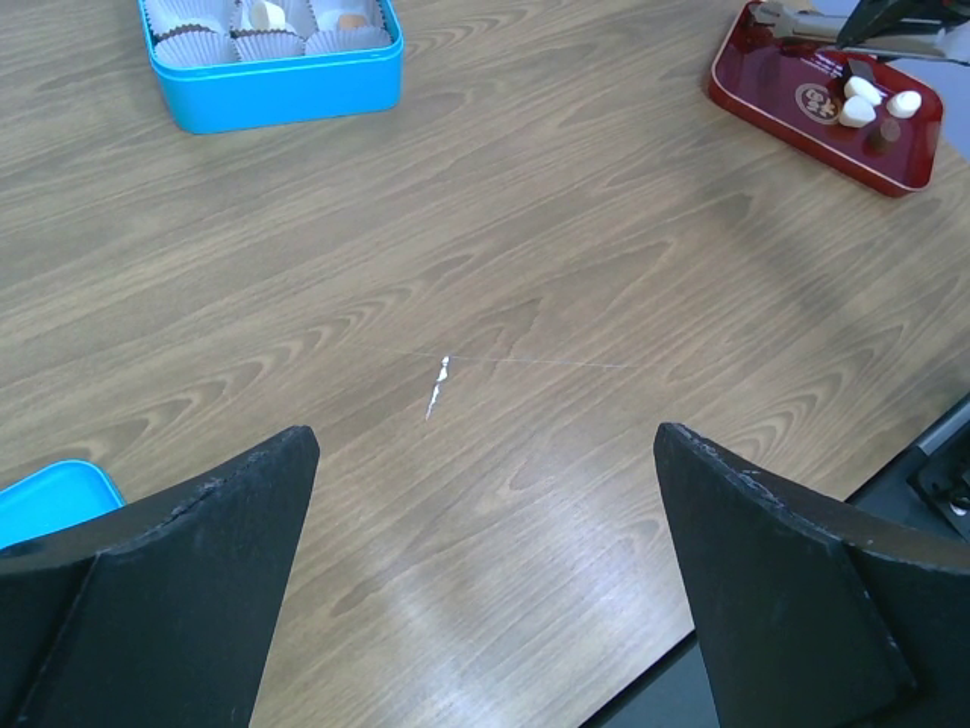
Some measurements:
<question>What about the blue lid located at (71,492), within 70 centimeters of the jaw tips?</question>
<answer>Yes.</answer>
